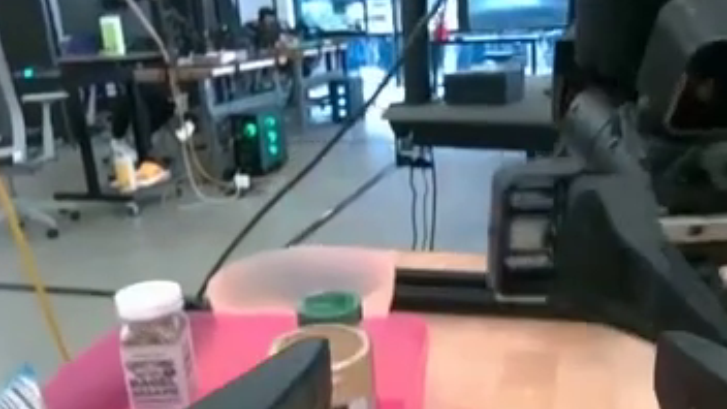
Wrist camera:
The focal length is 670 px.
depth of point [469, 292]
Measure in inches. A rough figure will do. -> 27 in.
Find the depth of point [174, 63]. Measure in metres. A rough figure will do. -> 4.39 m.
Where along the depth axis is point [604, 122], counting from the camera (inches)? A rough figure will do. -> 12 in.
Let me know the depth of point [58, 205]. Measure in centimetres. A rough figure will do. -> 425 cm.
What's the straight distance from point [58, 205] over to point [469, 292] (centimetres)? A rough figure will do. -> 406 cm.
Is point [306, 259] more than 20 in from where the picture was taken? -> Yes.
